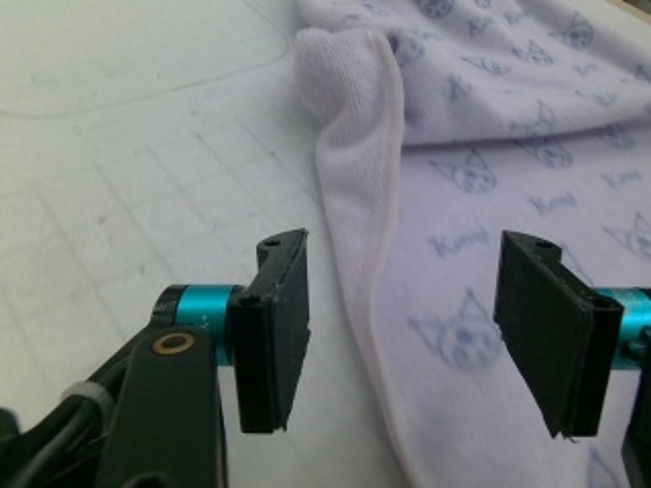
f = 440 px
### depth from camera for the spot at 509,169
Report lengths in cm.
Roughly 20.0 centimeters.

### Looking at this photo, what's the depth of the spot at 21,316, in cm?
Maybe 12.7 centimeters.

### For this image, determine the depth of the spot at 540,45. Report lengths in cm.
Close to 28.4 centimeters.

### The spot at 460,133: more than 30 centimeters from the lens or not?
No

